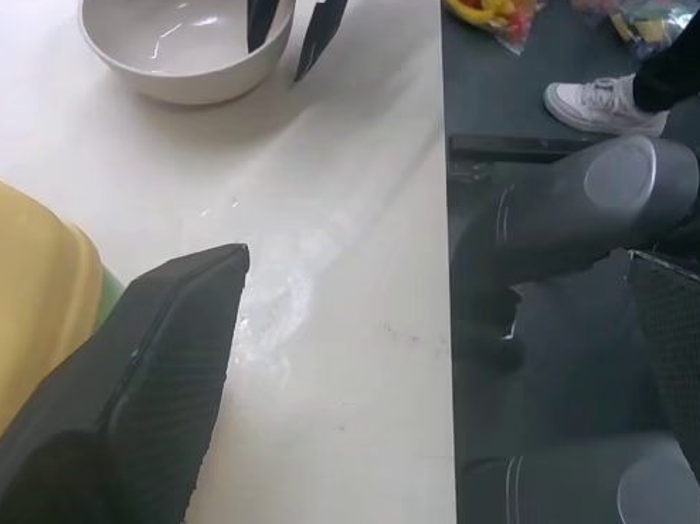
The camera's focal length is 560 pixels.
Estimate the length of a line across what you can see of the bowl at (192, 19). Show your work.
Actual size ≈ 12.7 cm
Opposite edges: (80, 19), (291, 19)
Size in the image = 291 − 80 = 211 px
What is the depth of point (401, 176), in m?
0.369
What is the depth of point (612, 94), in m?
1.190
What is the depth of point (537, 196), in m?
0.518
